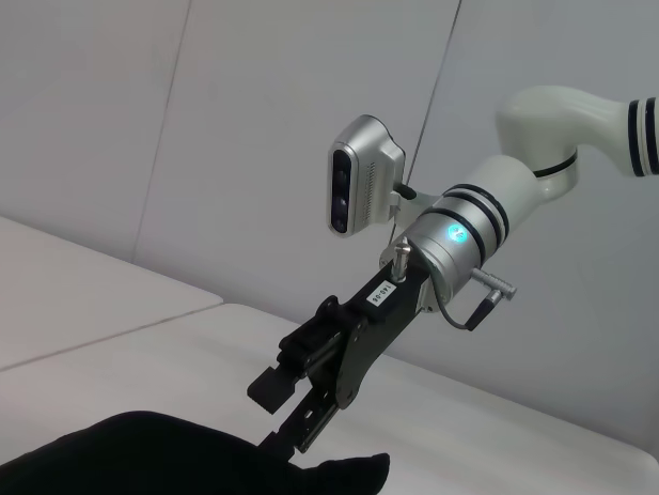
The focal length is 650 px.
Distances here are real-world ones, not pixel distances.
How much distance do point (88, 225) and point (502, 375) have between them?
625mm

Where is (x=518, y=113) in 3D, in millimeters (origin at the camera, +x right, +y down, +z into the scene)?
(148, -104, 512)

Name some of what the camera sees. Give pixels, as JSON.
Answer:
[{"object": "shirt", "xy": [152, 467]}]

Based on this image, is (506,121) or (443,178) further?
(443,178)

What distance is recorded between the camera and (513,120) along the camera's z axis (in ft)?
1.69

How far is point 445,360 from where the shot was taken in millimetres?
835

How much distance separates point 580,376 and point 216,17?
2.160ft

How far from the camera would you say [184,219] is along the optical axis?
0.93m

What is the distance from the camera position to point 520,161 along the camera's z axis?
52.7 cm

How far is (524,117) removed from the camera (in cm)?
51.0

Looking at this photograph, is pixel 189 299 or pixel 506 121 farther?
pixel 189 299

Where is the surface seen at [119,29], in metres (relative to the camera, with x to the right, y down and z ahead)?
(-0.295, -0.307, 0.923)

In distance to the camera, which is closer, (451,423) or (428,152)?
(451,423)

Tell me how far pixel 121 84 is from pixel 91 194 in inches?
6.49

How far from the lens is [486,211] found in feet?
1.53

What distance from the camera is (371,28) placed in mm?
826

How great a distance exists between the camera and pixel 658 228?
755mm

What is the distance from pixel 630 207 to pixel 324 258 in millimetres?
377
